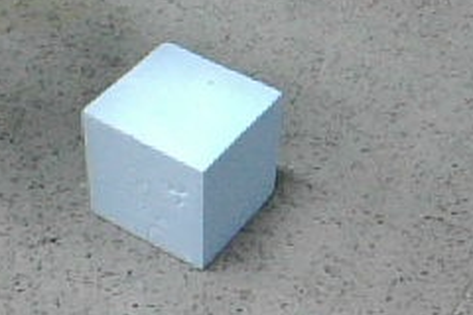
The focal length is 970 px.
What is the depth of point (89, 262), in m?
0.414
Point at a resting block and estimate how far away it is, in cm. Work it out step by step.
Location: (180, 134)
Edge pixels: (136, 233), (220, 66)
Size in pixels = sqrt((220 - 136)^2 + (233 - 66)^2) = 187 px
Actual size: about 8.0 cm
Depth = focal length * actual size / size in pixels = 970 * 8.0 / 187 = 41.5 cm
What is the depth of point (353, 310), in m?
0.406
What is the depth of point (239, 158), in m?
0.394
